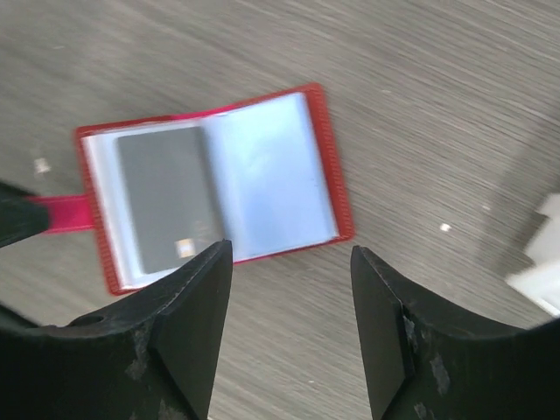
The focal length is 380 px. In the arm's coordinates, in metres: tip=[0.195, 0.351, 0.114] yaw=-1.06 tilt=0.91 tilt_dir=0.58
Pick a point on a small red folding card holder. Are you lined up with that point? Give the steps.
Small red folding card holder: at (204, 177)
Spot straight below the gripper: (304, 240)
Error right in the picture ≈ -0.067 m
Error up in the picture ≈ 0.041 m
Picture right, in the arm's axes = (cos(yaw), sin(yaw)) = (cos(-1.06), sin(-1.06)) = (0.489, -0.872)
Picture up, in the arm's axes = (-sin(yaw), cos(yaw)) = (0.872, 0.489)
Move = error right * picture right + error up * picture up = -0.067 * (0.489, -0.872) + 0.041 * (0.872, 0.489) = (0.003, 0.078) m
Target = tip + move = (0.195, 0.351) + (0.003, 0.078) = (0.198, 0.429) m
Distance to move = sqrt(0.003^2 + 0.078^2) = 0.078 m
Lined up (within 0.02 m)? 0.078 >= 0.02, so no
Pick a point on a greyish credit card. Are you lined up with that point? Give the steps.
Greyish credit card: at (168, 177)
Spot straight below the gripper: (304, 240)
Error right in the picture ≈ -0.086 m
Error up in the picture ≈ 0.040 m
Picture right, in the arm's axes = (cos(yaw), sin(yaw)) = (cos(-1.06), sin(-1.06)) = (0.489, -0.872)
Picture up, in the arm's axes = (-sin(yaw), cos(yaw)) = (0.872, 0.489)
Move = error right * picture right + error up * picture up = -0.086 * (0.489, -0.872) + 0.040 * (0.872, 0.489) = (-0.007, 0.095) m
Target = tip + move = (0.195, 0.351) + (-0.007, 0.095) = (0.188, 0.446) m
Distance to move = sqrt((-0.007)^2 + 0.095^2) = 0.095 m
Lined up (within 0.02 m)? 0.095 >= 0.02, so no
